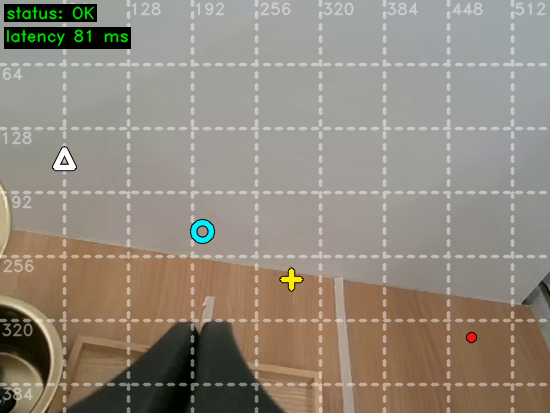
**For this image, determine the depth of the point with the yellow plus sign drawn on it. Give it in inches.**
24.9

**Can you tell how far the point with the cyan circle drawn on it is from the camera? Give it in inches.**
23.5

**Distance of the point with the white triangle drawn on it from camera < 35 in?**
Yes

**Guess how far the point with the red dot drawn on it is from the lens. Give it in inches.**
24.1

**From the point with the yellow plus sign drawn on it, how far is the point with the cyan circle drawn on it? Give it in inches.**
5.2

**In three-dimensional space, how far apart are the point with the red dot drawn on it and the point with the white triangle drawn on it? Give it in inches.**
20.9

